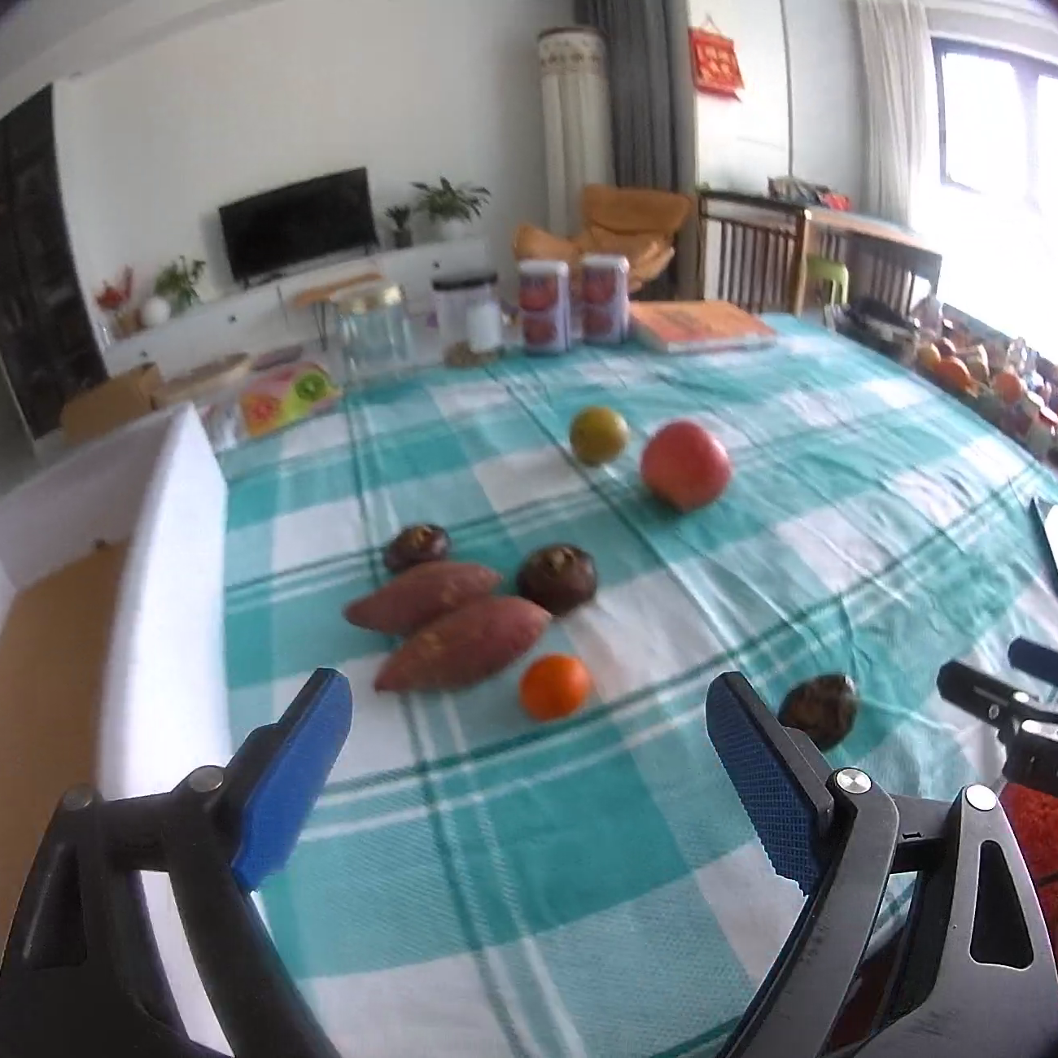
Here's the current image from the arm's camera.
**Question:** Tell me how wide the small orange is. A rough figure will do. Reply in plain English.
**Answer:** The small orange: about 38 mm.

**Question:** 71 mm of clearance, enough for the yellow-green fruit? (yes/no)
**Answer:** Yes.

**Question:** Depth check: which is nearer the camera, the dark mangosteen or the yellow-green fruit? Reply in plain English.
**Answer:** It's the dark mangosteen.

**Question:** hey which is further back, the teal-and-white checked tablecloth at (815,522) or the small orange
Reply in plain English.
**Answer:** That would be the teal-and-white checked tablecloth.

**Question:** Of the white-walled cardboard box and the red apple, which has the smaller depth? Reply in plain English.
**Answer:** The white-walled cardboard box is closer.

